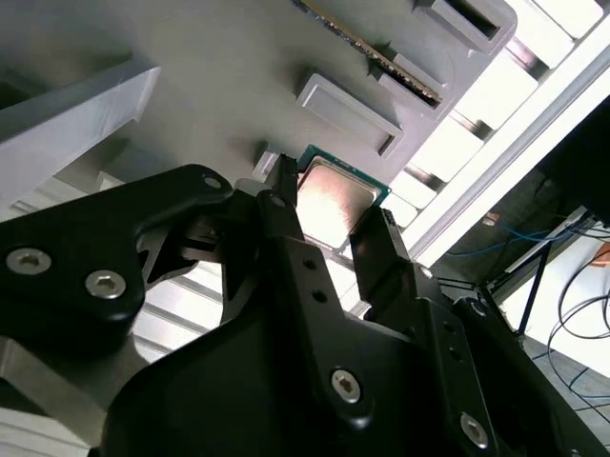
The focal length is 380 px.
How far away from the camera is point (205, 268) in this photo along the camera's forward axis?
271 mm

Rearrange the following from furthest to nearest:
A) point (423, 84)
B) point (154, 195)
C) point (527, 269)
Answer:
point (527, 269) → point (423, 84) → point (154, 195)

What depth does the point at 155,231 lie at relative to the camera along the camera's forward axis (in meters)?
0.088

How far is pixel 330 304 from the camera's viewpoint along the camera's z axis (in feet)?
0.263

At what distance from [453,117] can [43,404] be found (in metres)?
0.216

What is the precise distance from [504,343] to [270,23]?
16.8 cm

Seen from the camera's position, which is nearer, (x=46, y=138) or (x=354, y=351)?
(x=354, y=351)

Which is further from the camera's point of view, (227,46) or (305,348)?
(227,46)

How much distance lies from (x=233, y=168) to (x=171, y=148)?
0.037m

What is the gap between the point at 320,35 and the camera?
0.184 metres

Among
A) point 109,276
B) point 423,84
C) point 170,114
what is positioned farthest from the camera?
point 170,114

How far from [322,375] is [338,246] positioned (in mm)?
102

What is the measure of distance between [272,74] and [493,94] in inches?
4.74

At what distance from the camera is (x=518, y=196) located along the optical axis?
3.871 ft

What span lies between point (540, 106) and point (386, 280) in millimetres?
155

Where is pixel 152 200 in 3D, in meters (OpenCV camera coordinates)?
(-0.036, -0.006, 0.089)

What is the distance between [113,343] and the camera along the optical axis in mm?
64

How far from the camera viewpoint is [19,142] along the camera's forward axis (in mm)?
106

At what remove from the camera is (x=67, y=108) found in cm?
12.6

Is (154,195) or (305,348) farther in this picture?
(154,195)

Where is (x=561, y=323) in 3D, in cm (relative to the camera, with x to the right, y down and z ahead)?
(88.8, 33.4, 128.6)

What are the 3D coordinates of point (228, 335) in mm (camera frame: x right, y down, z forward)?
(-14, 21, 71)

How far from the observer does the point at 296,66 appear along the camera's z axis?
19.1cm
